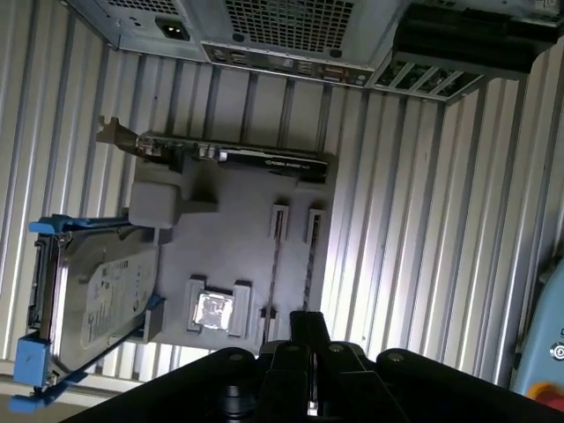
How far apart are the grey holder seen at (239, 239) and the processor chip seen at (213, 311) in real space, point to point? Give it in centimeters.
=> 7.6 centimeters.
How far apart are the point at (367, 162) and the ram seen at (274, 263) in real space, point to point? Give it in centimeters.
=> 14.1 centimeters.
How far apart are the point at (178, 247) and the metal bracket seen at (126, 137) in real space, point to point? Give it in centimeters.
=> 13.4 centimeters.
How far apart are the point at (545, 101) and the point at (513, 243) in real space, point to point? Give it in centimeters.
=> 15.0 centimeters.
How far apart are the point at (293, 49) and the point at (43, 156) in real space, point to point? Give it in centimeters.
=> 28.1 centimeters.
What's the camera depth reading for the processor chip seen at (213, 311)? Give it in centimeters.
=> 34.6 centimeters.
